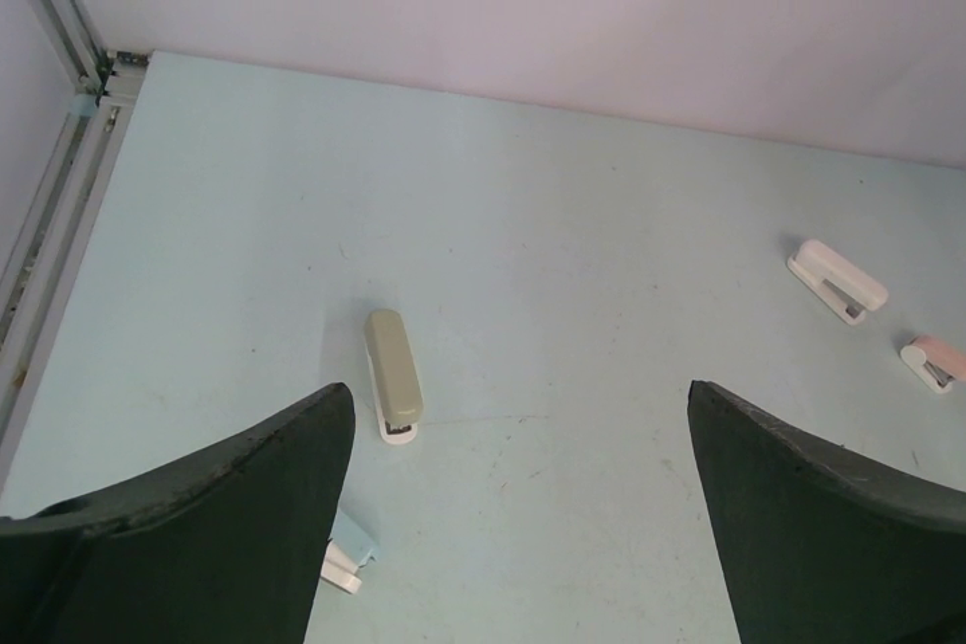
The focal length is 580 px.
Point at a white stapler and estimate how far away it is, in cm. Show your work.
Pixel: (844, 287)
Edge pixels: (800, 247), (871, 310)
Size in the image = √((871 − 800)² + (310 − 247)²) = 95 px
Physical size ≈ 10.1 cm
Distance = focal length × physical size ÷ size in the image = 580 × 10.1 ÷ 95 = 61.7 cm
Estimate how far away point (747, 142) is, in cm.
76.3
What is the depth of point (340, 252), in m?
0.537
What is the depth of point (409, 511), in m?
0.447
